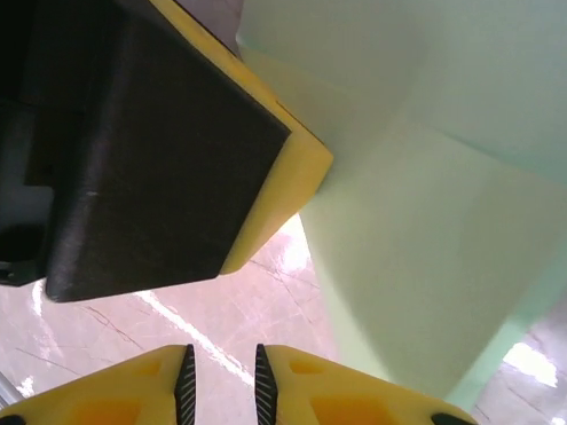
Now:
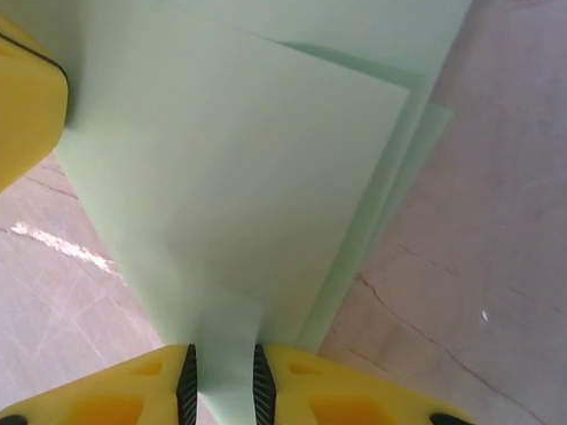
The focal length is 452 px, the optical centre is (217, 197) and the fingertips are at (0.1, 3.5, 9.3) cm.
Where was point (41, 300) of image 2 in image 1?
[239, 309]
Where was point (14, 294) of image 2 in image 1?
[215, 302]
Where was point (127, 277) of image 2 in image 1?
[324, 303]
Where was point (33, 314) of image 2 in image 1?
[227, 319]
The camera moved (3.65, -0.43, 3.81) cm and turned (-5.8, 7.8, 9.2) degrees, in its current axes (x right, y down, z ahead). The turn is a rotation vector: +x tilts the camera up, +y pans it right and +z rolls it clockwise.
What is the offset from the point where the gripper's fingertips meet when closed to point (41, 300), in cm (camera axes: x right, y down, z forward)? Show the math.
In image 1: (239, 309)
Lens distortion: small
Without the rotation = (239, 309) rotated by (5.8, -7.8, -9.2) degrees = (191, 262)
Disparity in x = 191 − 41 = 150 px
Pixels from centre = 191 − 217 = -26 px
Depth = (focal length × move right − pixels from centre × move ahead) ÷ disparity = (452 × 3.65 − (-26) × 3.81) ÷ 150 = (1649.8 − (-99.06)) ÷ 150 = 1748.86 ÷ 150 = 11.7 cm
Right of the camera = (x − centre x) × depth ÷ focal length = (41 − 217) × 11.7 ÷ 452 = -4.6 cm
Down from the camera = (y − centre y) × depth ÷ focal length = (300 − 197) × 11.7 ÷ 452 = 2.7 cm
Offset = (right, down, depth) − fingertips = (-4.6, 2.7, 11.7) − (0.1, 3.5, 9.3) = (-4.7, -0.8, 2.4) cm
Between the fingers? no
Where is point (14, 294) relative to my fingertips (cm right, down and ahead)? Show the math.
In image 1: (215, 302)
Lens distortion: small
Without the rotation = (215, 302) rotated by (5.8, -7.8, -9.2) degrees = (167, 259)
Disparity in x = 167 − 14 = 153 px
Pixels from centre = 167 − 217 = -50 px
Depth = (focal length × move right − pixels from centre × move ahead) ÷ disparity = (452 × 3.65 − (-50) × 3.81) ÷ 153 = (1649.8 − (-190.5)) ÷ 153 = 1840.3 ÷ 153 = 12.0 cm
Right of the camera = (x − centre x) × depth ÷ focal length = (14 − 217) × 12.0 ÷ 452 = -5.4 cm
Down from the camera = (y − centre y) × depth ÷ focal length = (294 − 197) × 12.0 ÷ 452 = 2.6 cm
Offset = (right, down, depth) − fingertips = (-5.4, 2.6, 12.0) − (0.1, 3.5, 9.3) = (-5.5, -0.9, 2.7) cm
Between the fingers? no
